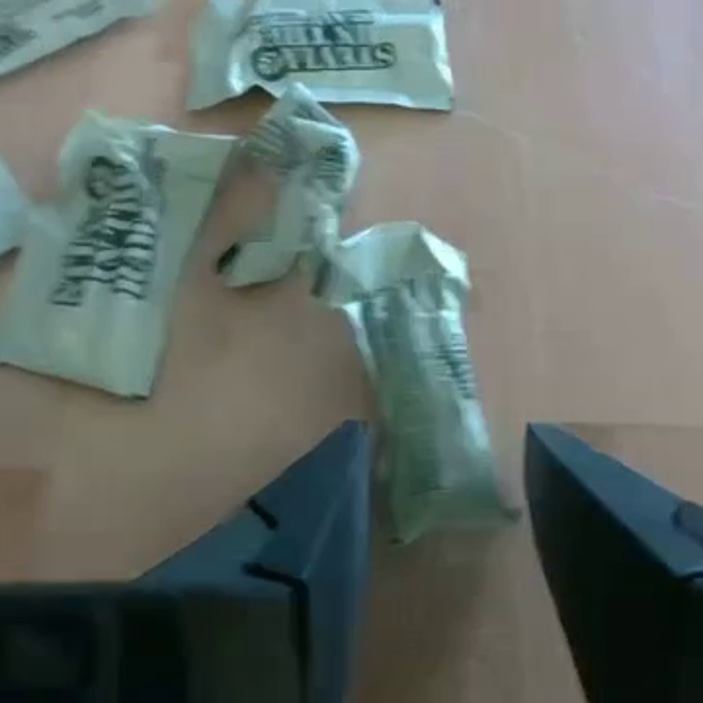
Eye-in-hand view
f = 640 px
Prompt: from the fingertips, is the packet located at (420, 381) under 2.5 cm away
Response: yes

